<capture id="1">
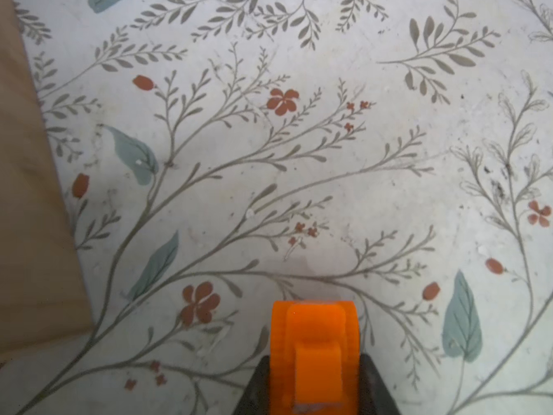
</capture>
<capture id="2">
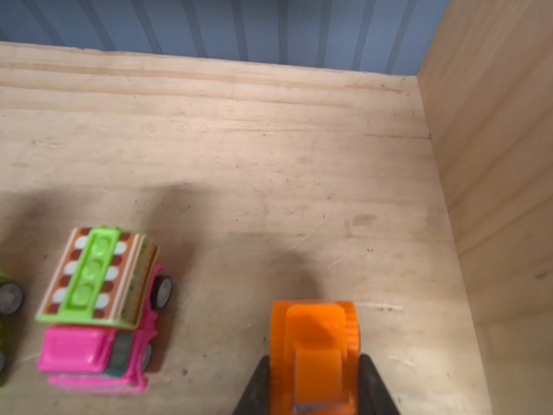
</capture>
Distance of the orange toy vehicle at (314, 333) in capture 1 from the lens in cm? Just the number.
7.8

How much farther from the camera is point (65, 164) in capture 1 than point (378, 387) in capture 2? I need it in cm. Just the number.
5.8

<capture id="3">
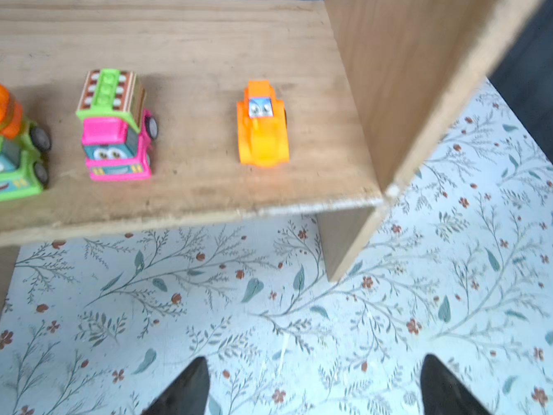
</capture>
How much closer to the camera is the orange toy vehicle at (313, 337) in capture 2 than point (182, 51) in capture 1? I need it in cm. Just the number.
6.3

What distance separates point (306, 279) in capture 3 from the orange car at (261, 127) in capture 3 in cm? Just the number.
24.4

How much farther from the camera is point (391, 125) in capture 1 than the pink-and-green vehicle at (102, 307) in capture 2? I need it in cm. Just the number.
3.0

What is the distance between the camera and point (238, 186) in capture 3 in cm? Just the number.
17.2

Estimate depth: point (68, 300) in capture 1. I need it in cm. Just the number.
10.8

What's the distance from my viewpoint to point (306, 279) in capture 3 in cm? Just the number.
35.9

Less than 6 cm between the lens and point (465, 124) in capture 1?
No.

